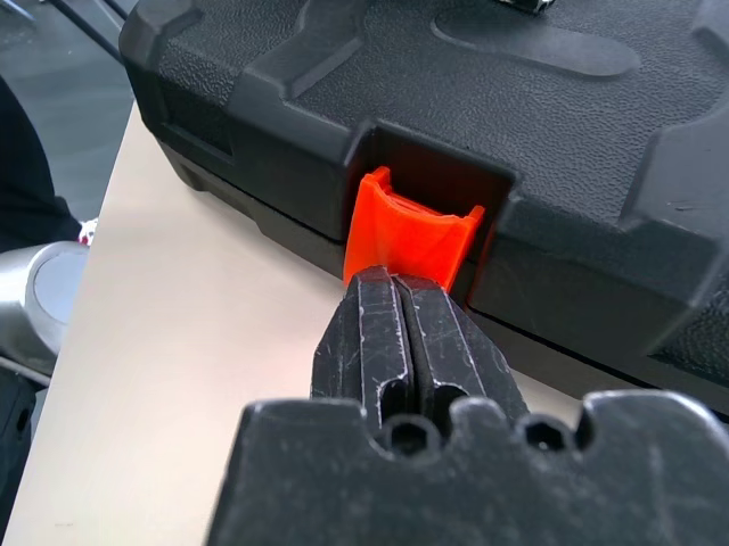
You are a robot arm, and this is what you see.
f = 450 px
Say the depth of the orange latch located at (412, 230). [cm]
about 9.2 centimetres

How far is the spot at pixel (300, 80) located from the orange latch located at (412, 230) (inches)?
about 1.9 inches

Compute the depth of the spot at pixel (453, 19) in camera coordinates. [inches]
about 4.9 inches

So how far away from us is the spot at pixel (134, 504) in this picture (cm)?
about 11.8 centimetres

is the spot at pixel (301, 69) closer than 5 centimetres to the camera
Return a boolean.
false

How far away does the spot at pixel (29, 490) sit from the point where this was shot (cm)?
about 12.0 centimetres

